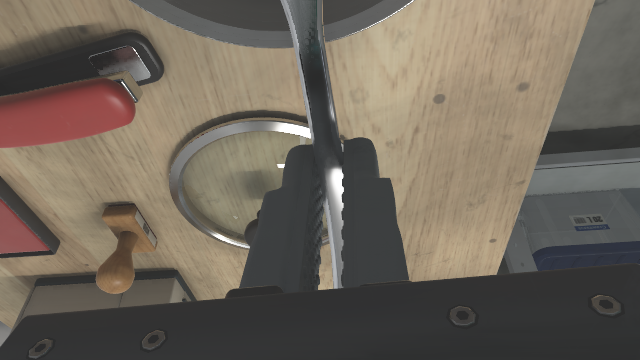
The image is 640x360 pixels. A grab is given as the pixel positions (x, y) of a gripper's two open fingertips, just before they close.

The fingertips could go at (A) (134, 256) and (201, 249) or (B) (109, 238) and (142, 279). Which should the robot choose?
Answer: B

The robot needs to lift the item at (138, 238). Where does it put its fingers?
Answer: [[96, 263], [147, 259]]

